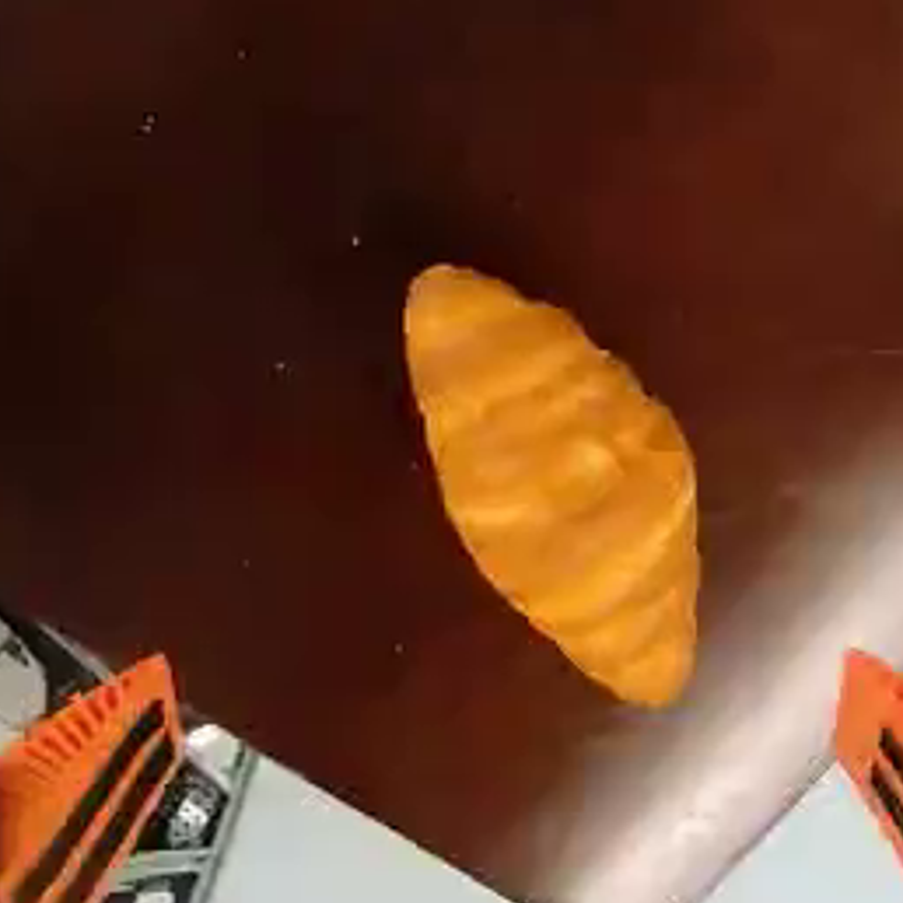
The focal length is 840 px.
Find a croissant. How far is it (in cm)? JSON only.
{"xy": [568, 484], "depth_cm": 21.4}
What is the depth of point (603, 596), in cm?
22.5
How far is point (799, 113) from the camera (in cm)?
23.7
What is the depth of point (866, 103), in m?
0.238
